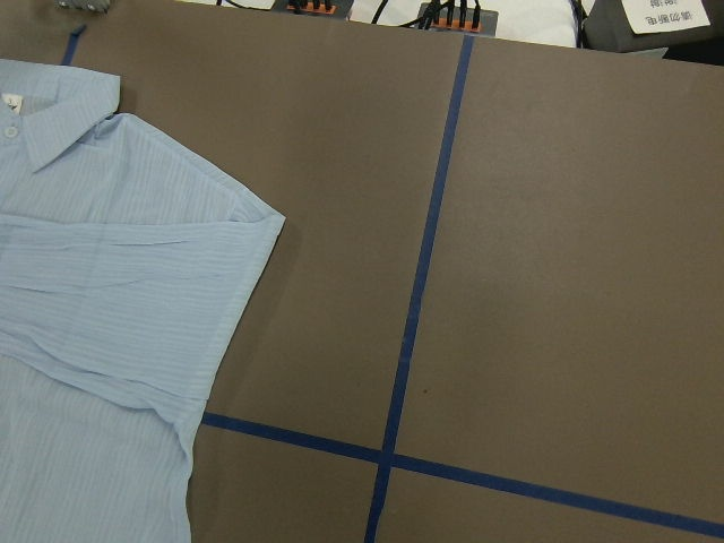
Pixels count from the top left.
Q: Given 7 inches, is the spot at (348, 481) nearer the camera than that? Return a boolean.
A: false
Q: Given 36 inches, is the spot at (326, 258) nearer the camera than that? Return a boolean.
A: true
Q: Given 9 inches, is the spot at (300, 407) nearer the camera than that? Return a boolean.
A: false
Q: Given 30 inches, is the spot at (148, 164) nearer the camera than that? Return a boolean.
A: true
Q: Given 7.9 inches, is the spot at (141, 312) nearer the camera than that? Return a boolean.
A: false
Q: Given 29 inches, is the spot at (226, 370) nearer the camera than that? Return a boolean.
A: true
